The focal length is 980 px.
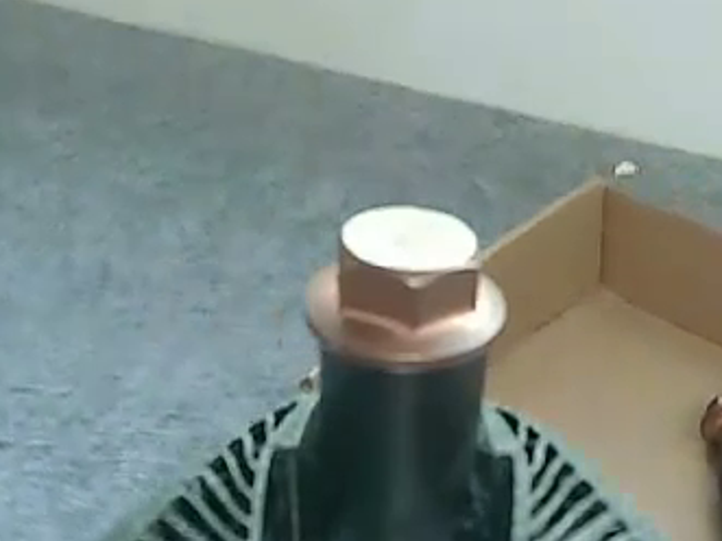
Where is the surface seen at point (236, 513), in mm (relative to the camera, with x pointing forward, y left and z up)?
(99, 12, -24)

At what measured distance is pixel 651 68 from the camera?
464mm

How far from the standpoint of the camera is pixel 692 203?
43.9 cm

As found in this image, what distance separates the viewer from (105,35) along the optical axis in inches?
25.00

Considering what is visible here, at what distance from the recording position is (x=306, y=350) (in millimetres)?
380

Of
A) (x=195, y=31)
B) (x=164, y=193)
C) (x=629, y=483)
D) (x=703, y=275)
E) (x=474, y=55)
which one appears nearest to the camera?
(x=629, y=483)

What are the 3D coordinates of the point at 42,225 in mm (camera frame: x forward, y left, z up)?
(462, 143, 21)

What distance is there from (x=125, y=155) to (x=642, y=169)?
10.18 inches

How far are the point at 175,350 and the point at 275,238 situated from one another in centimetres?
7.8

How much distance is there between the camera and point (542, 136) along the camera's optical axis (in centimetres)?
49.9

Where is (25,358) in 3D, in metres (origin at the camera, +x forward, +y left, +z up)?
(0.387, 0.126, -0.033)

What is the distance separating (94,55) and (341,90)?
0.162 metres

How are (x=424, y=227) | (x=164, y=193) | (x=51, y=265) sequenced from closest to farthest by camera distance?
(x=424, y=227), (x=51, y=265), (x=164, y=193)

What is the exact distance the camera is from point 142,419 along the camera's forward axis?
35.6cm

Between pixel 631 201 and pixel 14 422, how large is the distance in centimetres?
23.5

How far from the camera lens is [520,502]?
10.1 cm

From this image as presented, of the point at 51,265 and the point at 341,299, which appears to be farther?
the point at 51,265

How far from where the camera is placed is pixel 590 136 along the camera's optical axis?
496 mm

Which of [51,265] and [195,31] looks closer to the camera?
[51,265]

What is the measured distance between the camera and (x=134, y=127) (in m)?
0.533

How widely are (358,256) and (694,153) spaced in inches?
16.27

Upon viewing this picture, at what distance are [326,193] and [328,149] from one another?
4.2 centimetres

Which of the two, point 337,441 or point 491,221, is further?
point 491,221
